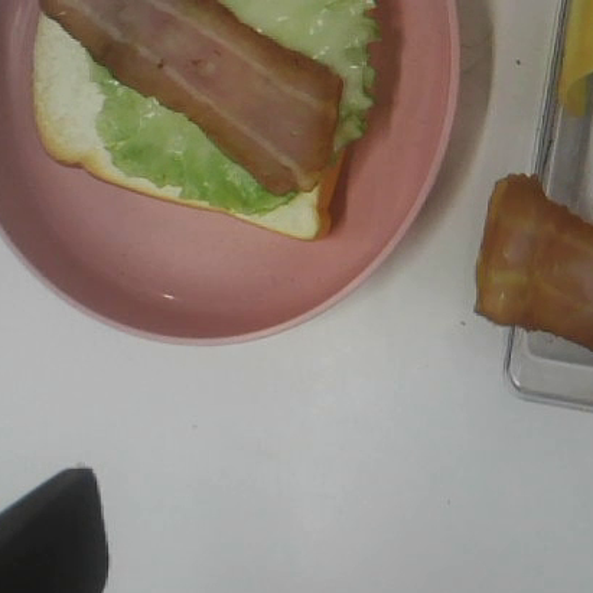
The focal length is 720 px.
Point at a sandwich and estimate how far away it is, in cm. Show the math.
Pixel: (225, 107)
Endpoints: (36, 119), (365, 119)
Size in pixels = 365 − 36 = 329 px
Actual size ≈ 13.4 cm
Depth = focal length × actual size / size in pixels = 720 × 13.4 / 329 = 29.3 cm
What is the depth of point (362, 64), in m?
0.259
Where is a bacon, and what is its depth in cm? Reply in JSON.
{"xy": [264, 101], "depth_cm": 26.6}
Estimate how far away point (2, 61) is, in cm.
30.1
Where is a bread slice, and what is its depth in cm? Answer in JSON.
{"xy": [65, 93], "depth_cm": 28.5}
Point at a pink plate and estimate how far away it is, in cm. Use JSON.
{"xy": [168, 270], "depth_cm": 30.1}
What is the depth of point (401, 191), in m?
0.281
